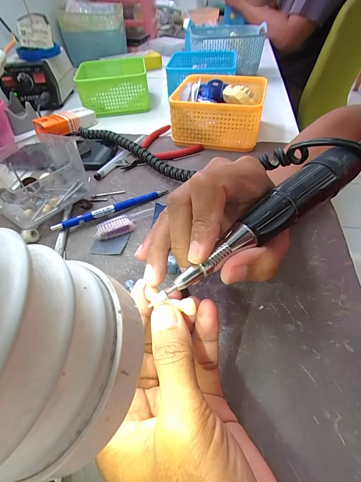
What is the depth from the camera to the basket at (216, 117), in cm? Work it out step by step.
Edges: (169, 112), (262, 112)
Real span across the view ≈ 14.6 cm
Apparent span = 262 - 169 = 93 px
Focal length ≈ 260 px
Distance = focal length * real span / apparent span = 260 * 14.6 / 93 = 40.8 cm
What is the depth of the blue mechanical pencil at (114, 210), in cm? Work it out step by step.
Edges: (50, 229), (167, 191)
Real span across the view ≈ 13.8 cm
Apparent span = sqrt((167 - 50)^2 + (229 - 191)^2) = 123 px
Distance = focal length * real span / apparent span = 260 * 13.8 / 123 = 29.2 cm
